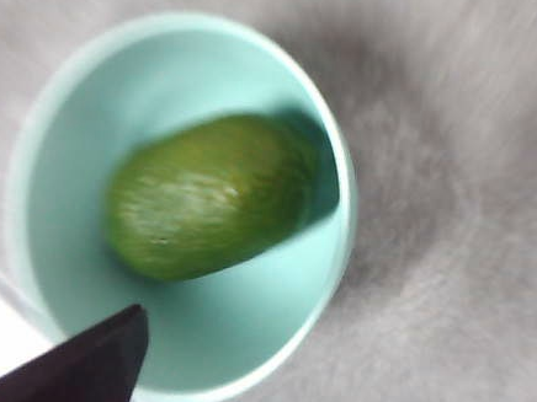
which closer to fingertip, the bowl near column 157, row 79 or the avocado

The avocado.

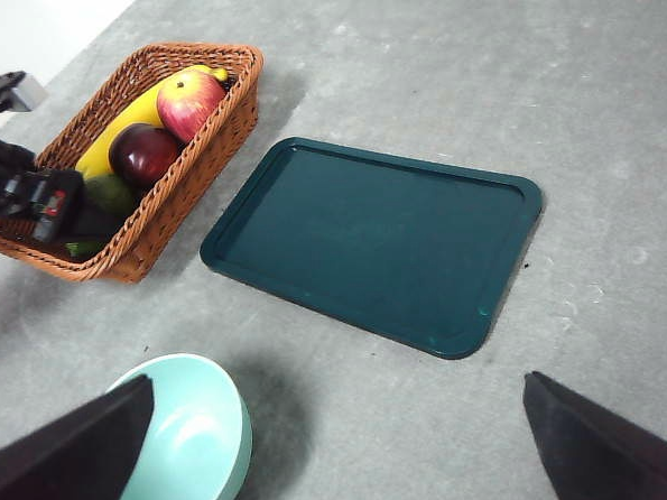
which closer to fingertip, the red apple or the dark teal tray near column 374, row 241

The dark teal tray.

